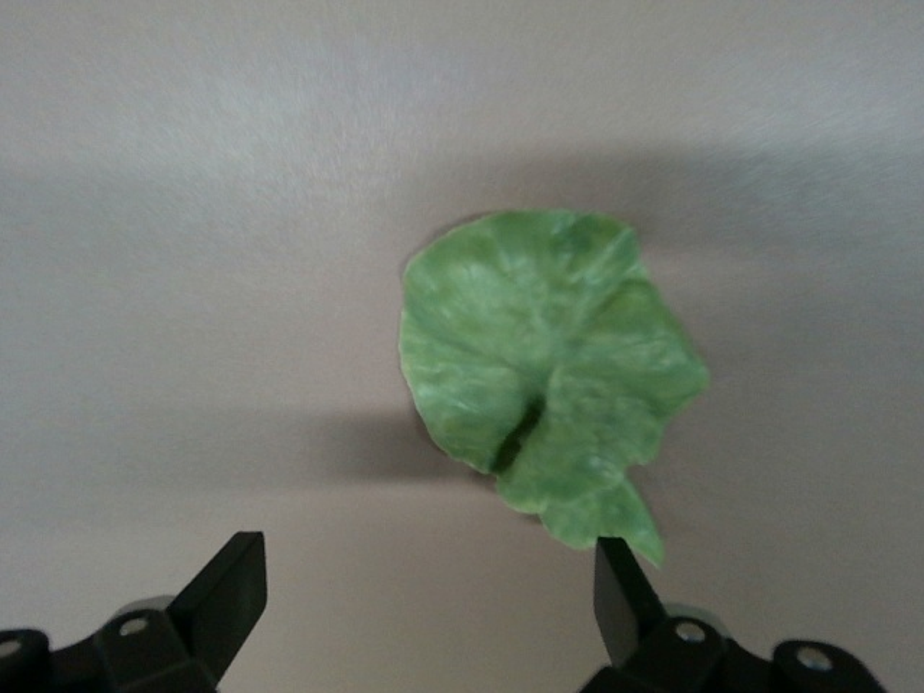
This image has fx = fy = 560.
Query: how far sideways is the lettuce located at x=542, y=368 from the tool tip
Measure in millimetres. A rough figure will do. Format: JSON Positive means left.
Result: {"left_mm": -37}
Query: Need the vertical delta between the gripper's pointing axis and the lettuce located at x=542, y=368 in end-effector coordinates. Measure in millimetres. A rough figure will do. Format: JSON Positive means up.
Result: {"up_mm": 53}
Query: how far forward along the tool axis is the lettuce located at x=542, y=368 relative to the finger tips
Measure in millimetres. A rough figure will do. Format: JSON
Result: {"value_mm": 42}
